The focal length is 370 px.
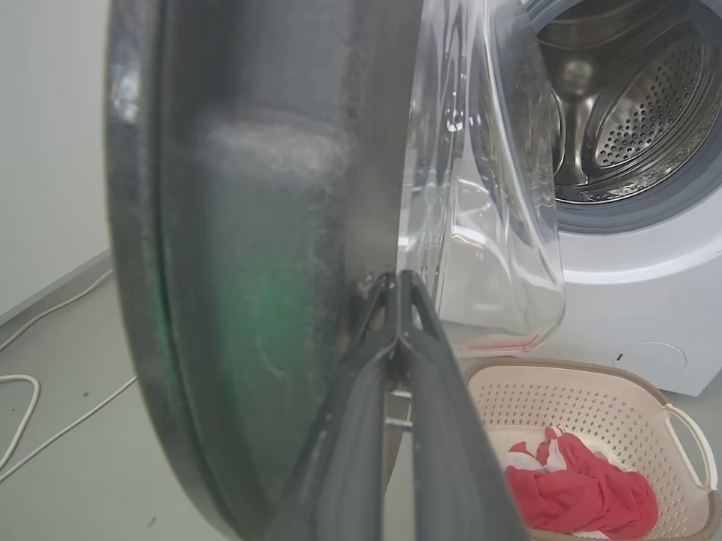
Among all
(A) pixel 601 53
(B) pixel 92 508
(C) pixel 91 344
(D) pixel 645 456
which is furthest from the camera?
(C) pixel 91 344

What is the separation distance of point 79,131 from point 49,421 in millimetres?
578

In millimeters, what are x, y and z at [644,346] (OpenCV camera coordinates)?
(479, 131, 572)

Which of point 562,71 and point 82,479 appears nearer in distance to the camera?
point 82,479

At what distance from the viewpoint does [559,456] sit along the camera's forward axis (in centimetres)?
48.5

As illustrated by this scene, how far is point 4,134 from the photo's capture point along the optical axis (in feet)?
2.29

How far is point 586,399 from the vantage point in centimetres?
54.9

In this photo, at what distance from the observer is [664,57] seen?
0.63 meters

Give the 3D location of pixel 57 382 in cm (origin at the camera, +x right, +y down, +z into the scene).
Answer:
(-58.1, 21.4, 76.5)

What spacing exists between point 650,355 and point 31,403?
1110 millimetres

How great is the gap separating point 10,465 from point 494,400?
0.78 meters

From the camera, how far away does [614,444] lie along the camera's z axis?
0.54 m

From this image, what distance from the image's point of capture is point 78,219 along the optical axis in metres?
0.89

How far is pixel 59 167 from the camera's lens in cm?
81.4

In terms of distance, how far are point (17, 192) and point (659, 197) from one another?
43.70 inches

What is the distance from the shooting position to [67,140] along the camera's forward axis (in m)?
0.81

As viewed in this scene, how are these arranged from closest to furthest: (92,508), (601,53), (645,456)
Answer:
(645,456)
(92,508)
(601,53)

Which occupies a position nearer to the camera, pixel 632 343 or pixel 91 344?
pixel 632 343

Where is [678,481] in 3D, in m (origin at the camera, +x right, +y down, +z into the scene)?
(0.401, 0.271, 0.418)

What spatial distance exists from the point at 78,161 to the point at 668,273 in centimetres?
114.2

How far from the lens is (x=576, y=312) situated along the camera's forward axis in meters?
0.58

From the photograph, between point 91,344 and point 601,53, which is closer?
point 601,53

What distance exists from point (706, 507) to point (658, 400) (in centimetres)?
14.2
